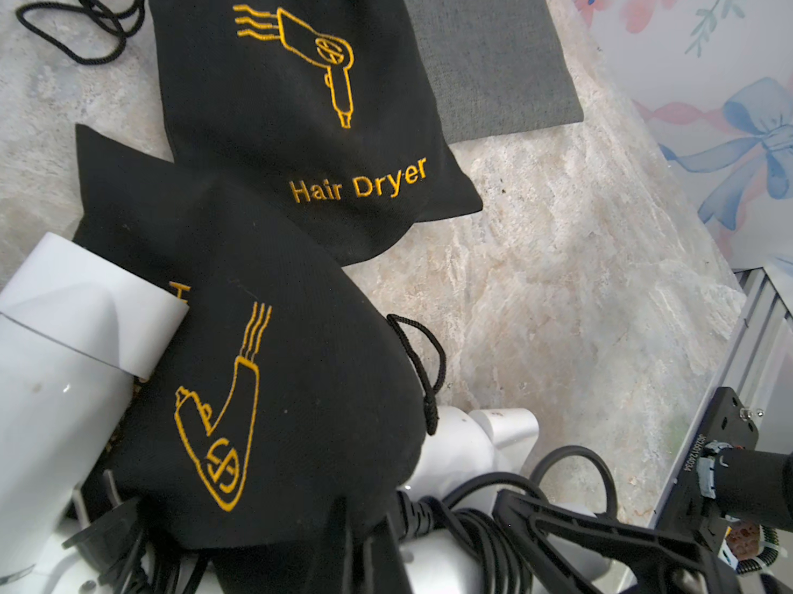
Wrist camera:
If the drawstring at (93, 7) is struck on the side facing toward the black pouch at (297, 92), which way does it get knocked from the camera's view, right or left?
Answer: left
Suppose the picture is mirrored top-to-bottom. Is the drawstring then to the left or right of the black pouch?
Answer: left
